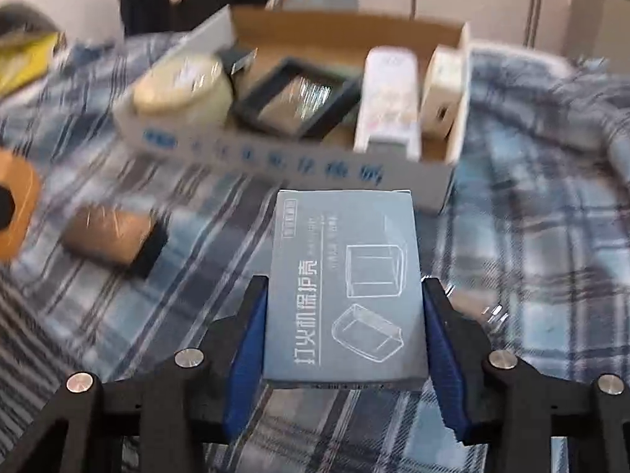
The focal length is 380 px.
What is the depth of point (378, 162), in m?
0.199
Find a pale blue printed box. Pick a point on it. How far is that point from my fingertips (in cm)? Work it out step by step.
Where the fingertips would meet: at (344, 293), depth ≈ 12.9 cm
Pale blue printed box: at (346, 289), depth ≈ 11.1 cm
Forward = object depth - fingertip depth = 11.1 - 12.9 = -1.8 cm
Right of the fingertips ≈ 0.1 cm
Down from the fingertips ≈ -0.6 cm
Straight-line distance = √(forward² + right² + down²) = √((-1.8)² + 0.1² + (-0.6)²) = 1.9 cm
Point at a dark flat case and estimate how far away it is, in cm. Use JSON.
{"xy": [114, 240], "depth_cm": 18.6}
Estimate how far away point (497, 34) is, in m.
1.466
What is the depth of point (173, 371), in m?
0.069
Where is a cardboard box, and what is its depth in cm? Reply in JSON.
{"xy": [281, 162], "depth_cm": 22.0}
